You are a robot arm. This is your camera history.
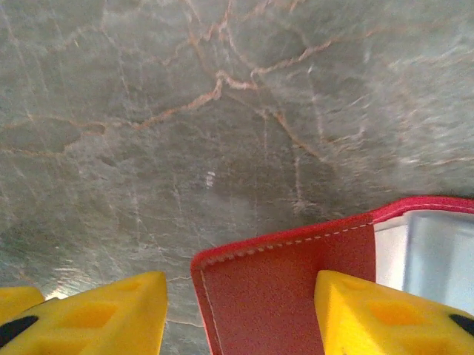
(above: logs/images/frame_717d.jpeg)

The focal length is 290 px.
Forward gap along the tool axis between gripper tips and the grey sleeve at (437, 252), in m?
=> 0.011 m
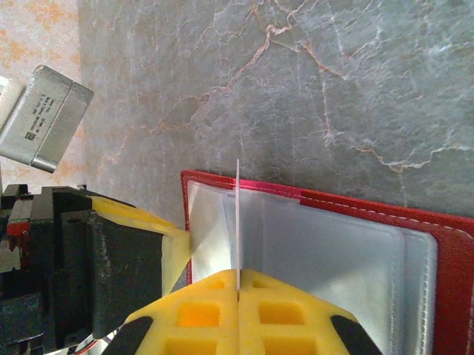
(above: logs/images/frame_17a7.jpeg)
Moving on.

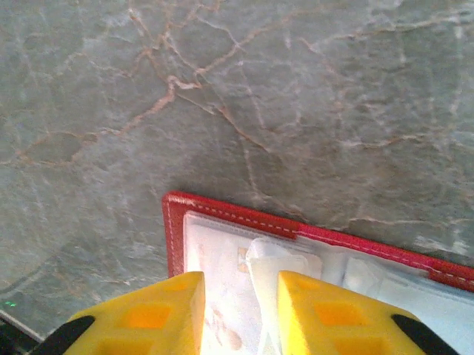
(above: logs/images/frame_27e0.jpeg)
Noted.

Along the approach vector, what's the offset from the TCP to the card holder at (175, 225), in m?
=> 0.040 m
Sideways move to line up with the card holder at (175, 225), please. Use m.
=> left: 0.030 m
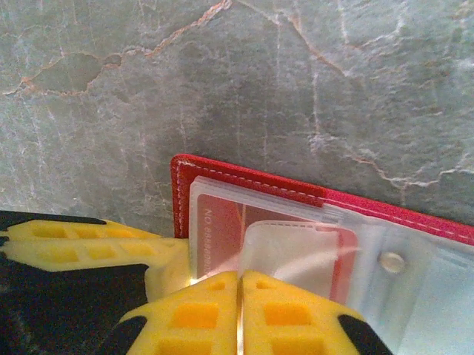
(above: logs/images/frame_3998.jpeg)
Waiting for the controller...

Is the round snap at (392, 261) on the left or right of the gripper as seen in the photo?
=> right
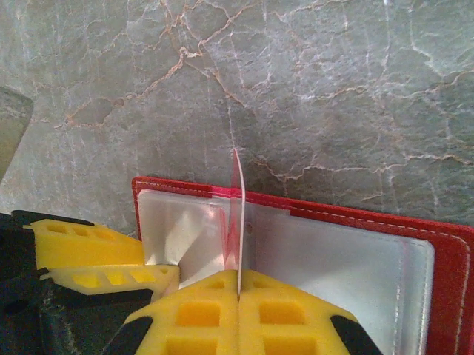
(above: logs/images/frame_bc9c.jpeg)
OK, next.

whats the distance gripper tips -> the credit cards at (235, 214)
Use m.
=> 0.036 m
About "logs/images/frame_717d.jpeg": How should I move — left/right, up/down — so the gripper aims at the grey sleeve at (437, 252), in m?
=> right: 0.070 m, then up: 0.003 m
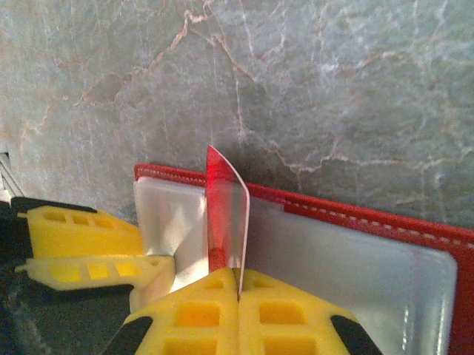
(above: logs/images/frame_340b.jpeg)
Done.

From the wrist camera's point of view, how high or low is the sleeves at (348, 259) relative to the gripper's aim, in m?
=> up: 0.015 m
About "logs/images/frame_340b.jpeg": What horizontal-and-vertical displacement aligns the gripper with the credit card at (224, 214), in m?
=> left: 0.006 m, then up: 0.010 m
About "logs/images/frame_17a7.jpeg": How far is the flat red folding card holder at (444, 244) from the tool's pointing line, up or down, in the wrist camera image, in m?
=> up: 0.024 m
